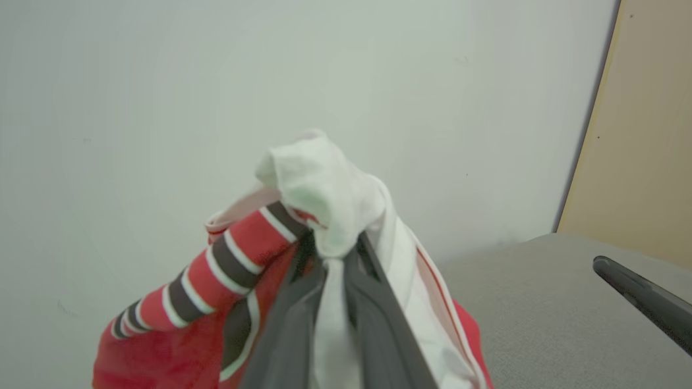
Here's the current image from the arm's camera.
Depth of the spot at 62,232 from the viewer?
397 millimetres.

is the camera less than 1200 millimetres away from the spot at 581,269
Yes.

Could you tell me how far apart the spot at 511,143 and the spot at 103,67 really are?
1089 millimetres.

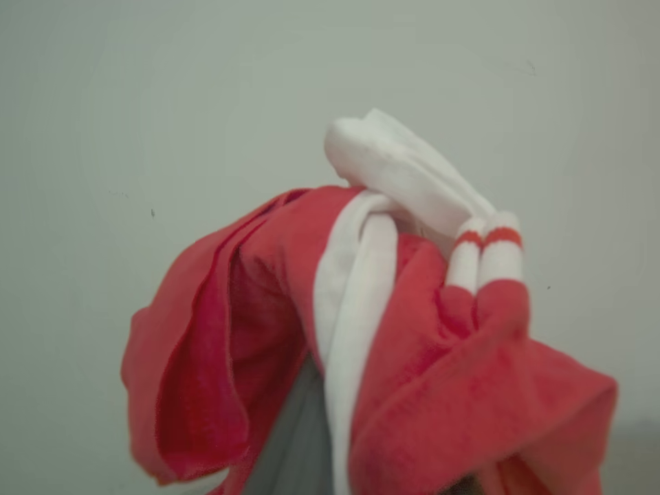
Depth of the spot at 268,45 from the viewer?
378 millimetres.

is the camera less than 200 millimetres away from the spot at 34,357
No.

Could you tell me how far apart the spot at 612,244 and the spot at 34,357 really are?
774 millimetres.

